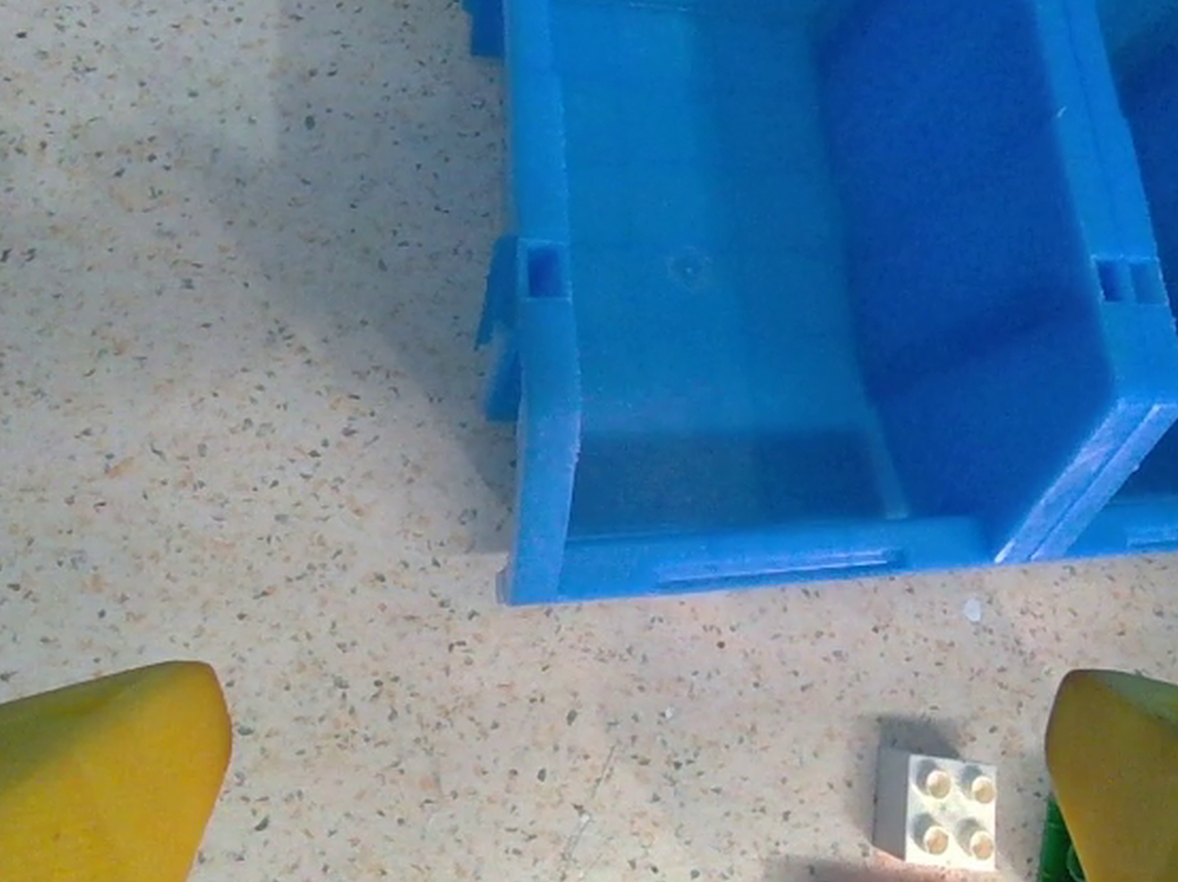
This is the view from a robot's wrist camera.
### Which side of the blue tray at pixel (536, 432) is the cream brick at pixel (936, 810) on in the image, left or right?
right

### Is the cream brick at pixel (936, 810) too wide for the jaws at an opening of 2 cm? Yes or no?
yes

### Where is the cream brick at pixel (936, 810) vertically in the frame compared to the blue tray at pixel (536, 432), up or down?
down

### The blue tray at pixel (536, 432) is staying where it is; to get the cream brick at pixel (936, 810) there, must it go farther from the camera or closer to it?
closer

